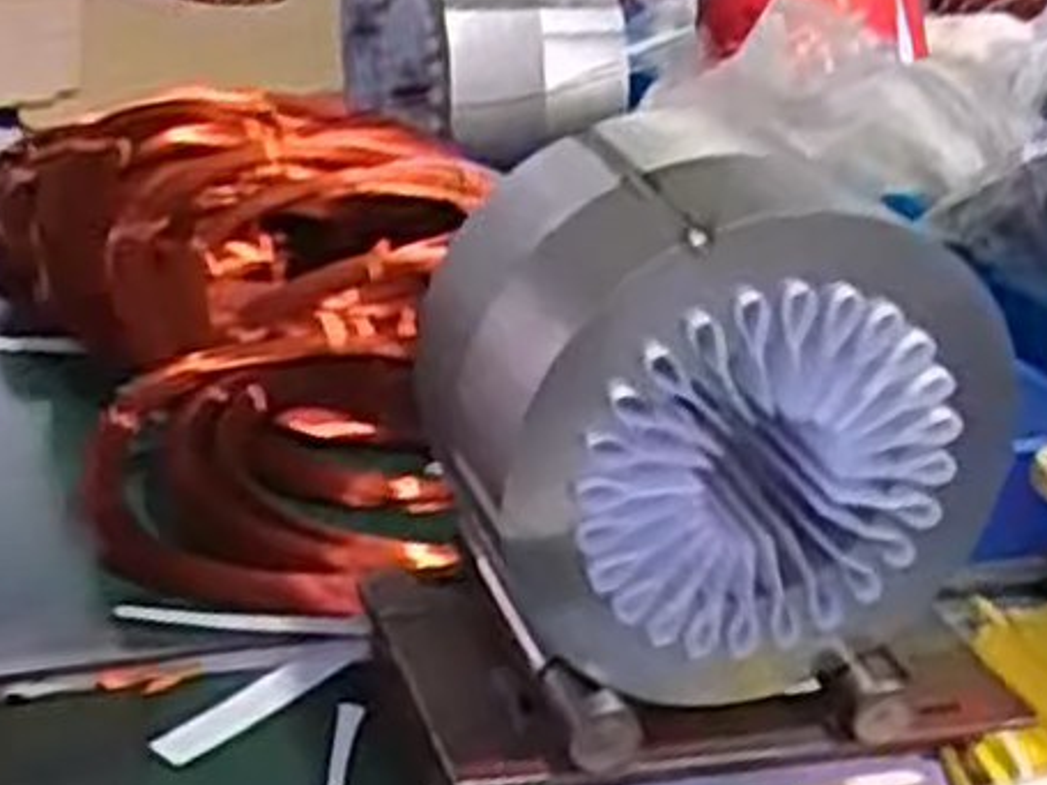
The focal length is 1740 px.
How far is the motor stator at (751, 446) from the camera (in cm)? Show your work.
Opposite edges: (414, 391), (1017, 391)
True size ≈ 18.3 cm
Size in the image = 1017 - 414 = 603 px
Depth = focal length · true size / size in the image = 1740 · 18.3 / 603 = 52.8 cm
